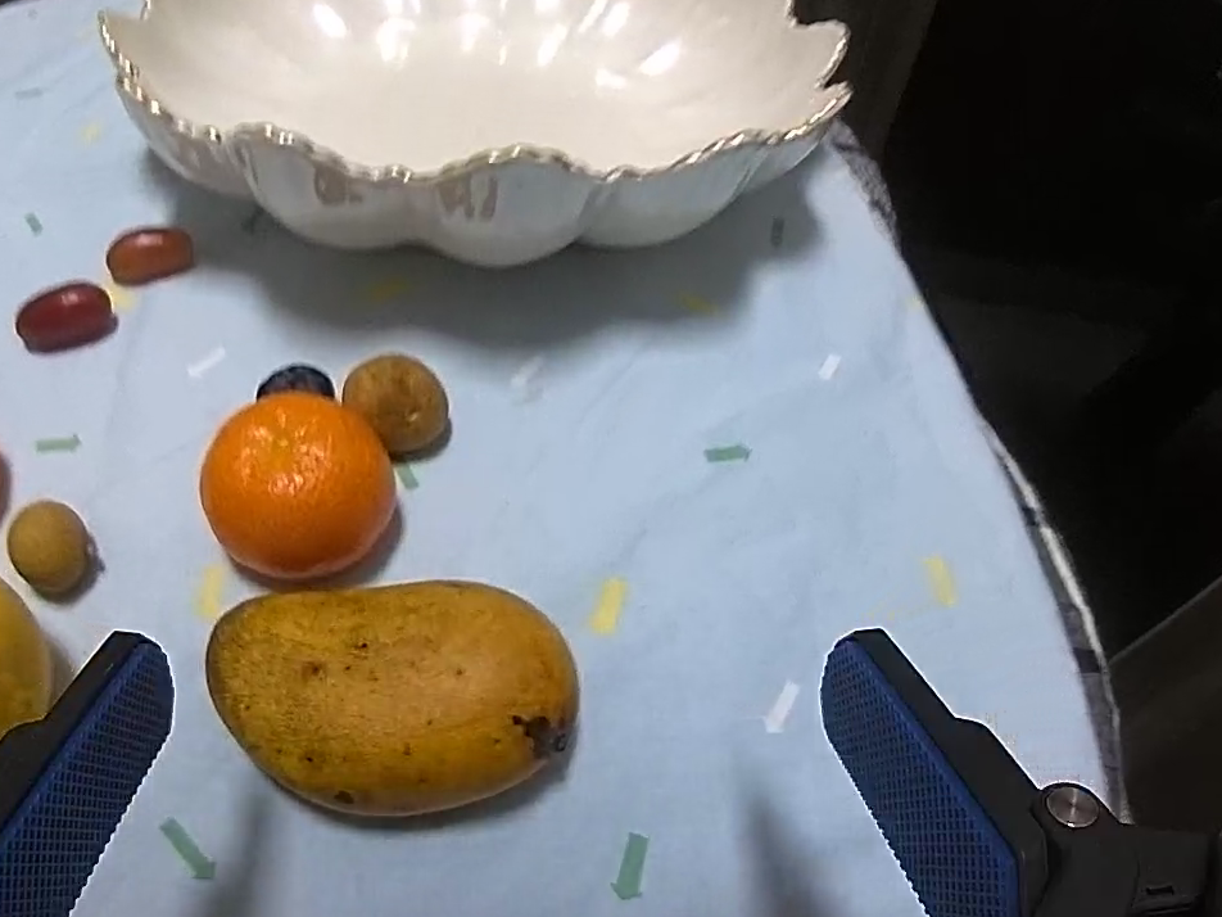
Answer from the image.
Suppose the photo is turned upside down. Does the mango end up nearer the bottom than the round orange at (294, 480)? Answer in JSON. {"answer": "no"}
If the camera pans left, does the round orange at (294, 480) leave the frame later or earlier than whatever is at the centre right now? Answer in JSON. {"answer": "later"}
Would a gripper starting at the right edge of the image have less or more risk of hitting the mango than one at the left edge? Answer in JSON. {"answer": "less"}
